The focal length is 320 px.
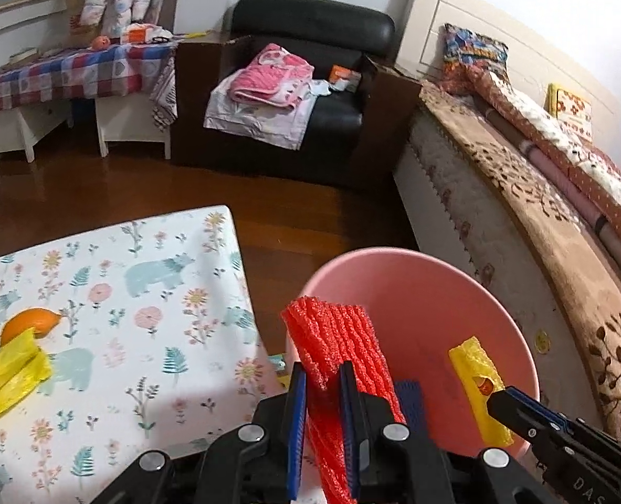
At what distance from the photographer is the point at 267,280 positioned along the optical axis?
3.088 feet

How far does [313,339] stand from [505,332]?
239 mm

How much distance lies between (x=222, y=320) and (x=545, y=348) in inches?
20.20

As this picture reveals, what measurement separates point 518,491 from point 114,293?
0.972ft

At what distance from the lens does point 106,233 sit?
278mm

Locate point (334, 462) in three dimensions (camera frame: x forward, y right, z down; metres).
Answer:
(0.107, 0.009, 0.082)

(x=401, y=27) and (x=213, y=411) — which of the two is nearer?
(x=213, y=411)

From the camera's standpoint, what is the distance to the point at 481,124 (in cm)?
96.0

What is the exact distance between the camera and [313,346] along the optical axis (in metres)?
0.122

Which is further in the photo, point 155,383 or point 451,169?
point 451,169

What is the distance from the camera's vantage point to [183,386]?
0.204 meters

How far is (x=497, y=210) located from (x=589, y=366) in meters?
0.403

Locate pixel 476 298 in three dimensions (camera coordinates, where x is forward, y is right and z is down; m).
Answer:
(0.292, 0.166, 0.043)

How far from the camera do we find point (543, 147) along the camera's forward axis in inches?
30.11

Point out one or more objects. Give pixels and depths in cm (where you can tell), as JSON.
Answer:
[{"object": "black armchair", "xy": [306, 93], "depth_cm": 110.9}, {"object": "pink bin", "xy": [459, 298], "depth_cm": 30.5}, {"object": "yellow wrapper", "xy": [12, 386]}, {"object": "floral tablecloth", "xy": [144, 345], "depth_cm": 22.0}, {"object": "red foam net", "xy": [338, 350]}, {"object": "orange peel", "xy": [31, 321]}]

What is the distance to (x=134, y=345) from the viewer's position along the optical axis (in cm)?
21.7

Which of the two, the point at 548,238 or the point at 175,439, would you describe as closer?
the point at 175,439

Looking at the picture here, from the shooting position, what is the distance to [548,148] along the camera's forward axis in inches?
28.97
